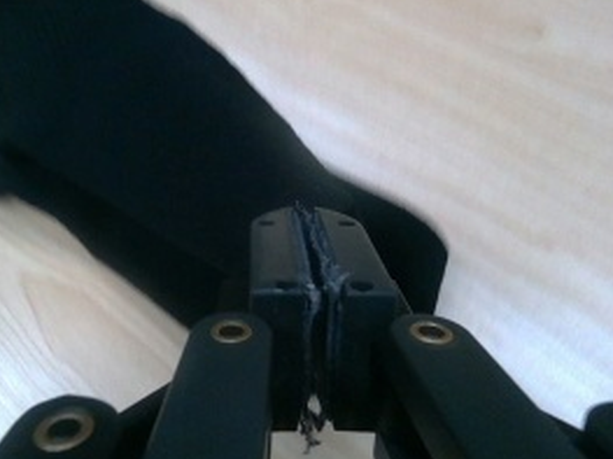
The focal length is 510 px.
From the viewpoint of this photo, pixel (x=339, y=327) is 0.080 metres away.
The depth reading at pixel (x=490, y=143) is 0.214 metres.
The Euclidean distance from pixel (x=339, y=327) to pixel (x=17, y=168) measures 0.175 metres.
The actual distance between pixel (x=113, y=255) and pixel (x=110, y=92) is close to 0.075 metres.
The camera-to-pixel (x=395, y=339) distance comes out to 0.073 metres.
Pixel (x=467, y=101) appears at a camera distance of 0.221 metres.
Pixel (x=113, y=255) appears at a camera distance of 0.184 metres.
